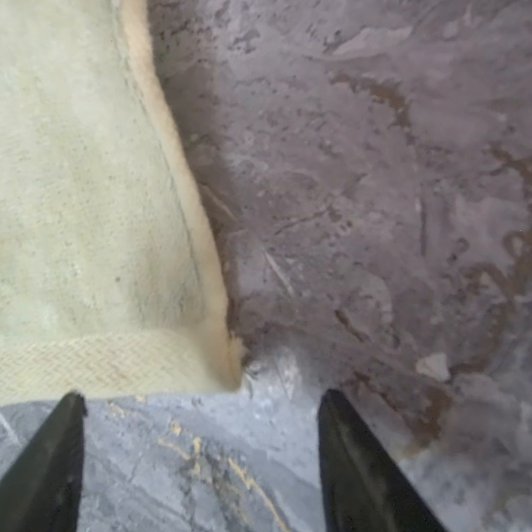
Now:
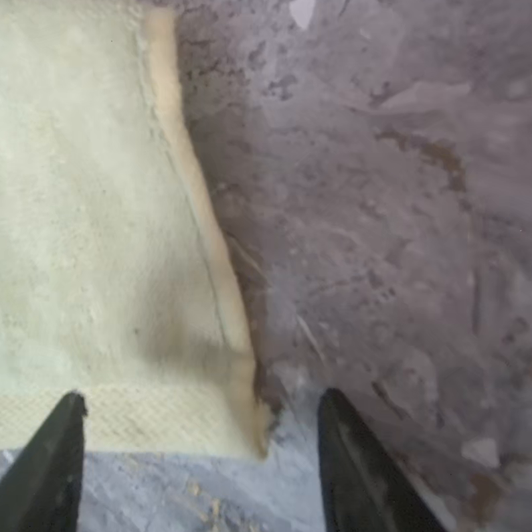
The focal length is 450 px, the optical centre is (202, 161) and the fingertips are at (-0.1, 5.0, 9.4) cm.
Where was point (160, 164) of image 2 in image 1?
[135, 113]
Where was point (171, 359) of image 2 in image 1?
[151, 304]
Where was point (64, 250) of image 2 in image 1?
[49, 207]
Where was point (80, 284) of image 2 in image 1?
[64, 238]
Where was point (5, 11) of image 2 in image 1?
out of view
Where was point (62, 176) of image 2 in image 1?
[45, 135]
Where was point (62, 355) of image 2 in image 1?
[48, 309]
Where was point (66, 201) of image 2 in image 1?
[50, 159]
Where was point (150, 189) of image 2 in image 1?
[127, 140]
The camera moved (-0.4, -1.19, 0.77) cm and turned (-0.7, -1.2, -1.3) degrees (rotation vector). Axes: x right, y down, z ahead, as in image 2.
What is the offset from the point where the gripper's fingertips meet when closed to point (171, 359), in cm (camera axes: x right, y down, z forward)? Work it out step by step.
Match in image 1: (151, 304)
Lens distortion: small
Corrected for the turn = (151, 304) rotated by (0.7, 1.2, 1.3) degrees = (158, 297)
Disparity in y = 297 - 359 = -62 px
Pixels from centre = 297 - 161 = 136 px
Depth = (focal length * move down - pixels from centre * move ahead) / disparity = (450 * (-1.19) - 136 * 0.77) / (-62) = (-535.5 - 104.72) / (-62) = -640.22 / (-62) = 10.3 cm
Right of the camera ≈ -0.7 cm
Down from the camera ≈ 4.2 cm
Offset = (right, down, depth) - fingertips = (-0.7, 4.2, 10.3) - (-0.1, 5.0, 9.4) = (-0.6, -0.8, 0.9) cm
Between the fingers? maybe
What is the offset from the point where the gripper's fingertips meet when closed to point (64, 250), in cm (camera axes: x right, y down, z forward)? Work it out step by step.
Match in image 1: (49, 207)
Lens distortion: small
Corrected for the turn = (49, 207) rotated by (0.7, 1.2, 1.3) degrees = (59, 198)
Disparity in y = 198 - 250 = -52 px
Pixels from centre = 198 - 161 = 37 px
Depth = (focal length * move down - pixels from centre * move ahead) / disparity = (450 * (-1.19) - 37 * 0.77) / (-52) = (-535.5 - 28.49) / (-52) = -563.99 / (-52) = 10.8 cm
Right of the camera = (x - centre x) * depth / focal length = (64 - 202) * 10.8 / 450 = -3.3 cm
Down from the camera = (y - centre y) * depth / focal length = (250 - 161) * 10.8 / 450 = 2.1 cm
Offset = (right, down, depth) - fingertips = (-3.3, 2.1, 10.8) - (-0.1, 5.0, 9.4) = (-3.2, -2.9, 1.4) cm
Between the fingers? no
